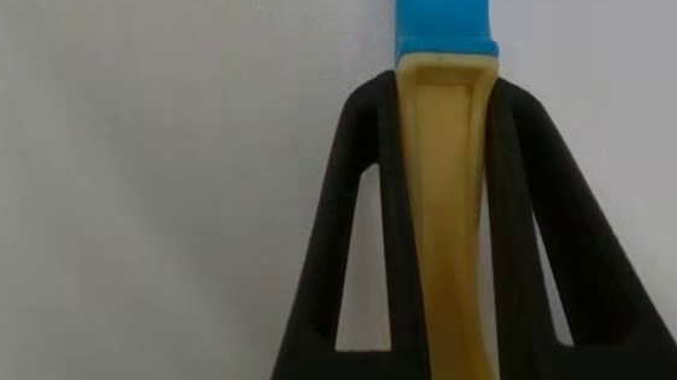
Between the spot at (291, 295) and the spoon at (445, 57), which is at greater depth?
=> The spot at (291, 295)
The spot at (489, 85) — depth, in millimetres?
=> 113mm
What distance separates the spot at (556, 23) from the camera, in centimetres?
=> 13.7cm
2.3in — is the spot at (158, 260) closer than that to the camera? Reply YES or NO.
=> NO
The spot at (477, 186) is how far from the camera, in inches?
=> 4.4in
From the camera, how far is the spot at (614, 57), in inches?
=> 5.4in
